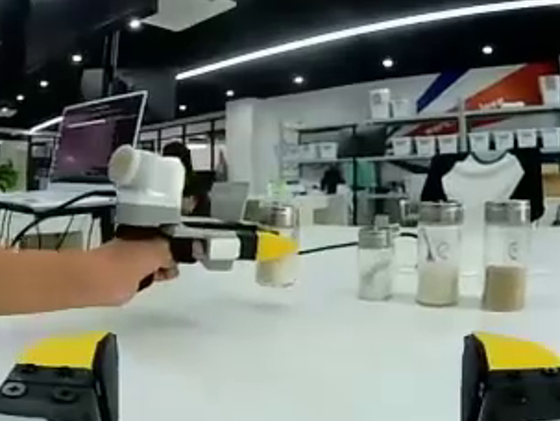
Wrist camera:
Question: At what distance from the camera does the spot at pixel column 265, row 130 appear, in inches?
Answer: Roughly 238.2in.

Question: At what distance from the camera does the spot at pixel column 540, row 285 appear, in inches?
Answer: Roughly 17.2in.

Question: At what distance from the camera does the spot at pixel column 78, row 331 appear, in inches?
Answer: Roughly 13.5in.

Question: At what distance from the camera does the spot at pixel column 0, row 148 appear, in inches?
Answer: Roughly 204.5in.

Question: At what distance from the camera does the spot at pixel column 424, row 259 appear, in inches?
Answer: Roughly 16.8in.

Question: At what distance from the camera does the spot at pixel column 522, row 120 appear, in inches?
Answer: Roughly 167.5in.

